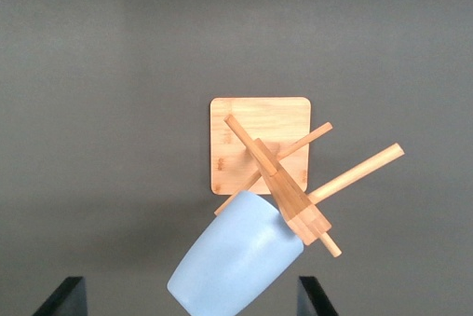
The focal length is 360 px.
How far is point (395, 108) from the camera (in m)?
0.587
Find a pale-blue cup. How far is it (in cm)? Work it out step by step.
Position in the image: (241, 253)
Opposite edges: (185, 308), (279, 214)
Apparent size = √((279 − 185)² + (308 − 214)²) = 133 px
Physical size ≈ 10.7 cm
Distance = focal length × physical size ÷ apparent size = 360 × 10.7 ÷ 133 = 29.0 cm
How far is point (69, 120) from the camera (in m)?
0.593
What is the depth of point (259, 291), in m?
0.294
